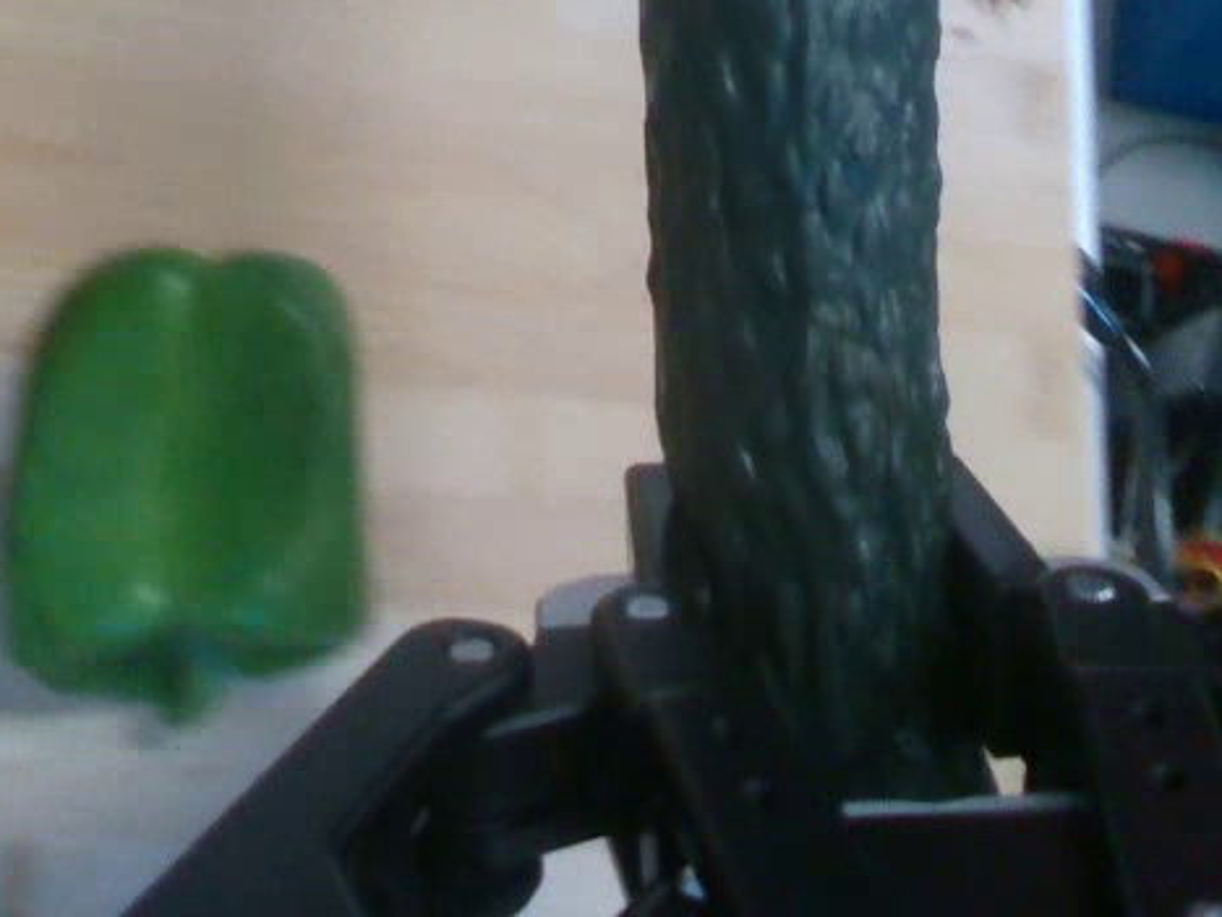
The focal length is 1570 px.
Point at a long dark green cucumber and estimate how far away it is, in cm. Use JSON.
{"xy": [795, 186], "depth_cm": 14.8}
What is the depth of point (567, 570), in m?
0.339
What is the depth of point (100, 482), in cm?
27.0
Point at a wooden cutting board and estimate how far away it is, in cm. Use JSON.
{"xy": [460, 6], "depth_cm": 37.5}
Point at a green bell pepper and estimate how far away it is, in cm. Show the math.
Position in the image: (191, 463)
Edge pixels: (185, 252), (185, 722)
Size in the image = 722 − 252 = 470 px
Real size ≈ 8.7 cm
Depth = focal length × real size / size in the image = 1570 × 8.7 / 470 = 29.1 cm
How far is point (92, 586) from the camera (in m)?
0.263
